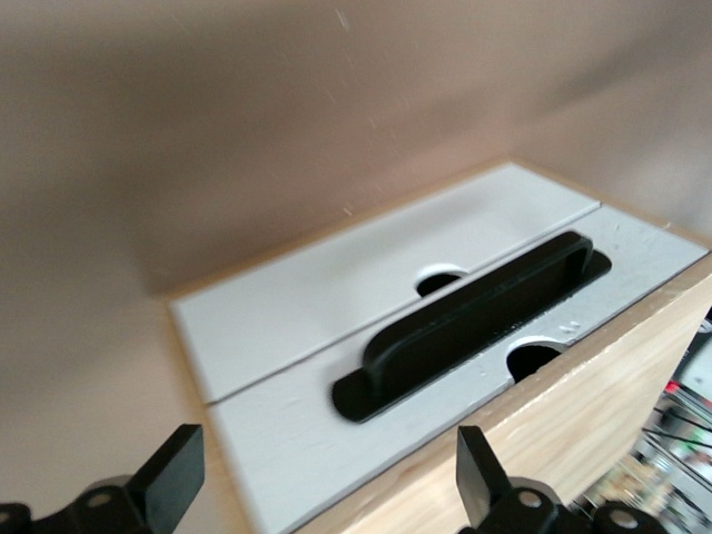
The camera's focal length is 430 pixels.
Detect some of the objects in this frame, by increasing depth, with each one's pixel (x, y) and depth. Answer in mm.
1. black handle: [414, 350]; 239 mm
2. wooden box: [559, 401]; 246 mm

